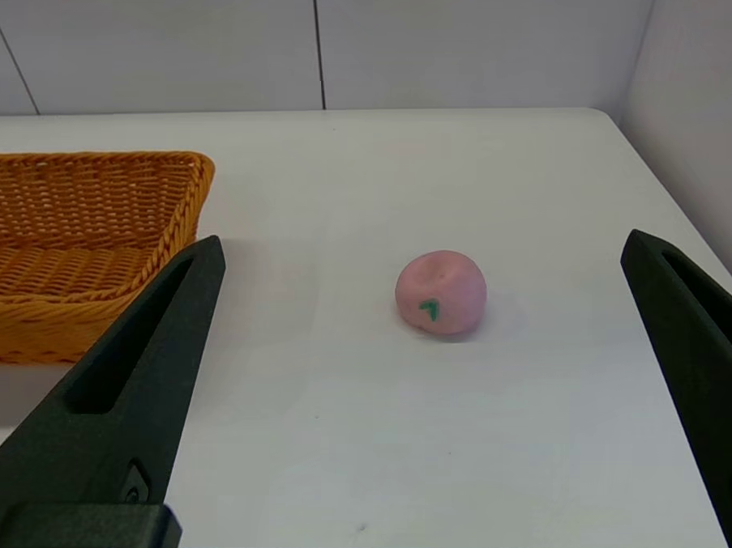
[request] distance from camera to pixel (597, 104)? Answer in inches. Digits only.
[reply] 26.0
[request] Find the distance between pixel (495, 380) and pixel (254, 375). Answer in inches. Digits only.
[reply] 6.3
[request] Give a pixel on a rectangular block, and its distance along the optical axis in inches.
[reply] not in view
